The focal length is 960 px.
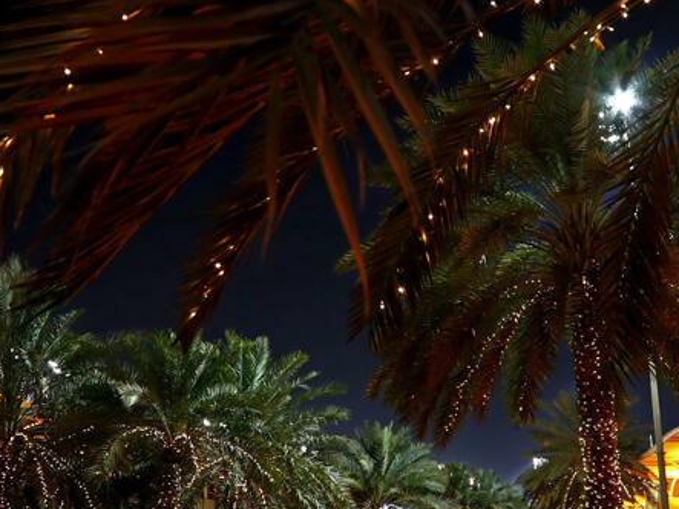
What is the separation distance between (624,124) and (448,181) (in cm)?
602

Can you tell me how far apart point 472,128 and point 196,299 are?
117 inches

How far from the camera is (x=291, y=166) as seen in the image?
4.69 meters

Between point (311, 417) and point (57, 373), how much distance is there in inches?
460

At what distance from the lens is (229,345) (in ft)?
85.2

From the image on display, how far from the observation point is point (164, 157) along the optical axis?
3.35m

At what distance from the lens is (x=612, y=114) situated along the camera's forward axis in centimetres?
1404

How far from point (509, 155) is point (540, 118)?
25.8 inches

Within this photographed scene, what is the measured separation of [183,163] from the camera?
329 cm

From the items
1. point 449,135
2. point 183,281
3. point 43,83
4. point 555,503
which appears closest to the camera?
point 43,83

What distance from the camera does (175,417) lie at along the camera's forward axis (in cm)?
2331

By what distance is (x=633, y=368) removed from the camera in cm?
1036

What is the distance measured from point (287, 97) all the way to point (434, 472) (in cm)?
5198

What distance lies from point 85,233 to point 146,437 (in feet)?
67.3

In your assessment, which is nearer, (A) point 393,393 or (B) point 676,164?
(B) point 676,164

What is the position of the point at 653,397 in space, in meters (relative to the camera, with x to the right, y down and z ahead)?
(8.94, 4.08, 27.76)

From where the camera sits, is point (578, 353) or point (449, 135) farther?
point (578, 353)

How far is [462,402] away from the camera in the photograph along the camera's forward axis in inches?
569

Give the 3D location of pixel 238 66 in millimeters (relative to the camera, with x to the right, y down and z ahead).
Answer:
(-234, -434, 2206)

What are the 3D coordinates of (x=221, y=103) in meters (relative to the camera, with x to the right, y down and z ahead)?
(-0.37, -0.47, 2.95)

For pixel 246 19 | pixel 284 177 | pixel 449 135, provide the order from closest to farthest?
pixel 246 19 < pixel 284 177 < pixel 449 135

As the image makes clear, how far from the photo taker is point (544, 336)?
14.0 metres

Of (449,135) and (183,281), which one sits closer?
(183,281)
